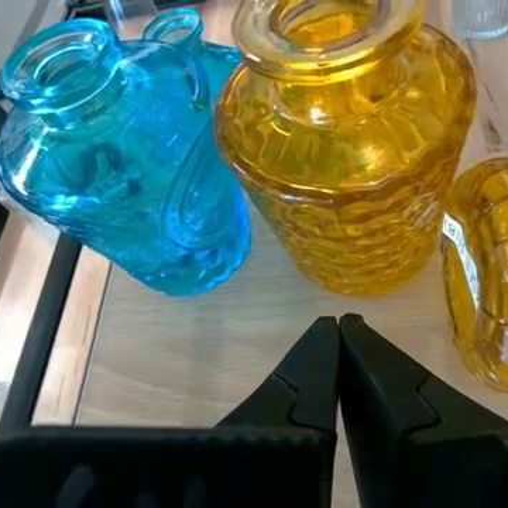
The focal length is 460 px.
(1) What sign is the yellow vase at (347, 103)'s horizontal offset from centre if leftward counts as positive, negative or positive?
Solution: negative
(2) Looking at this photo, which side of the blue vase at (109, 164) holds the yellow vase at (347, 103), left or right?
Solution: right
